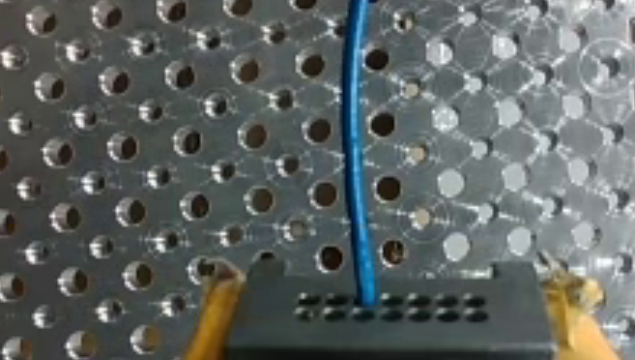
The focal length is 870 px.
Prompt: What's the depth of the spot at (433, 268) in this frame?
Response: roughly 28.2 centimetres

Prompt: What's the depth of the connector seen at (378, 326) in this frame?
Response: roughly 10.9 centimetres

Prompt: What's the depth of the spot at (474, 187) in this frame?
Response: roughly 27.9 centimetres

Prompt: What's the depth of the spot at (97, 53) in this frame?
Response: roughly 28.9 centimetres

Prompt: What's the depth of the spot at (413, 306) in this frame?
Response: roughly 11.4 centimetres

Prompt: What's the depth of the spot at (395, 143) in this frame?
Response: roughly 28.2 centimetres

Prompt: From the camera, how far is the spot at (311, 219)?
Response: roughly 28.5 centimetres

